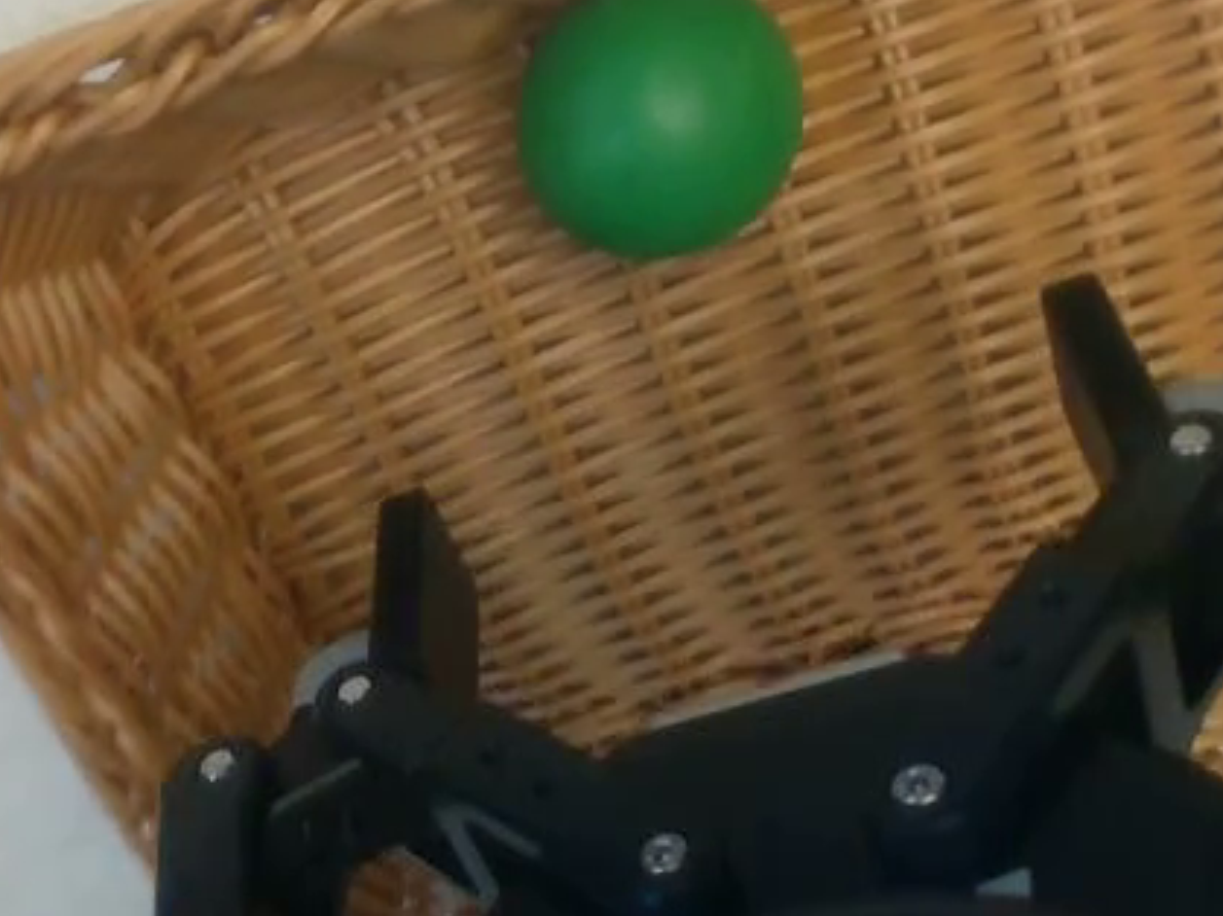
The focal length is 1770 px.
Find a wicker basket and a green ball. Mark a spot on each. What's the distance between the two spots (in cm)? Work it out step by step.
Wicker basket: pixel (1, 409), depth ≈ 28.6 cm
Green ball: pixel (664, 109), depth ≈ 26.6 cm
Difference in the image plane ≈ 11.3 cm
Depth difference = 28.6 - 26.6 = 2.0 cm
Distance = √(difference in the image plane² + depth difference²) = √(11.3² + 2.0²) = 11.5 cm
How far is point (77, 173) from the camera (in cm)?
27.0
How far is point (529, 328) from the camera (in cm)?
31.3
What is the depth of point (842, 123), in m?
0.296
